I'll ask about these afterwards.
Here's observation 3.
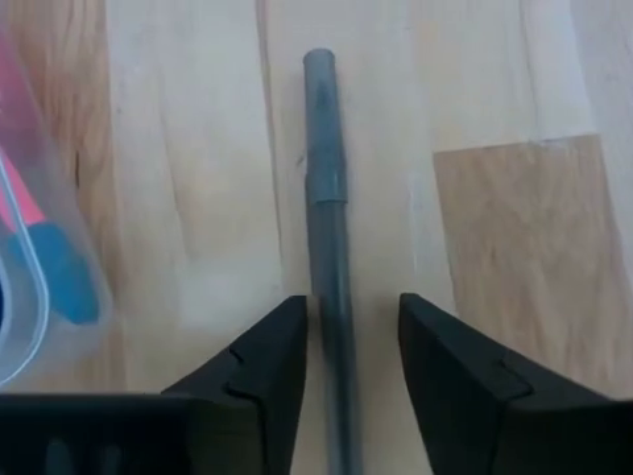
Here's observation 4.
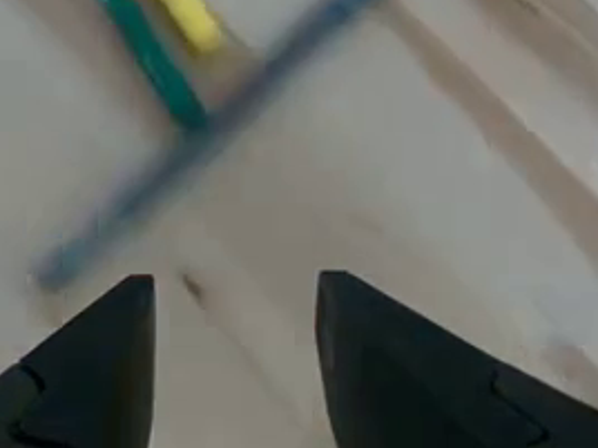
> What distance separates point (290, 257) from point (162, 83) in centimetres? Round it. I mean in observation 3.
Close to 5cm.
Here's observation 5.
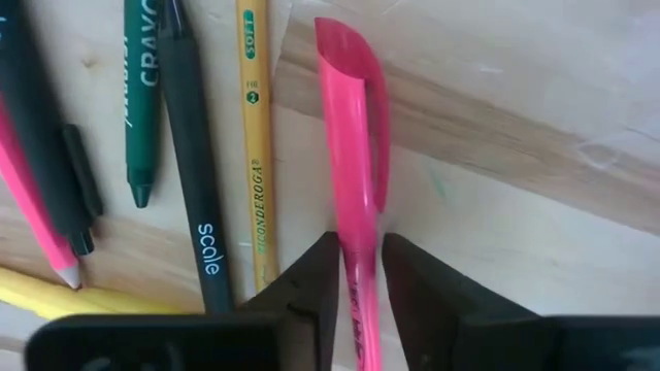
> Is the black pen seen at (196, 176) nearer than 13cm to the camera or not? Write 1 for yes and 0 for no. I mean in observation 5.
1
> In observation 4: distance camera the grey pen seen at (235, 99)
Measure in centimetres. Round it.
Depth: 20cm.
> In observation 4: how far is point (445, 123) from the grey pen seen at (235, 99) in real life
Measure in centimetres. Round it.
The distance is about 6cm.
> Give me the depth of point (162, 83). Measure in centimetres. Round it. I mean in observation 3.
11cm, roughly.
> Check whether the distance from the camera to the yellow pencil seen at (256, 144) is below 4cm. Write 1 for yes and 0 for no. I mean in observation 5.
0
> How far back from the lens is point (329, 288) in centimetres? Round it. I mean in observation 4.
That's 10cm.
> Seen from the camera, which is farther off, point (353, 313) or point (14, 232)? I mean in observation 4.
Looks like point (14, 232).
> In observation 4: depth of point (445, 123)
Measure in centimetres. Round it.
21cm from the camera.
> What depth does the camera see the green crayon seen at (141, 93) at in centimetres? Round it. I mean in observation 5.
9cm or so.
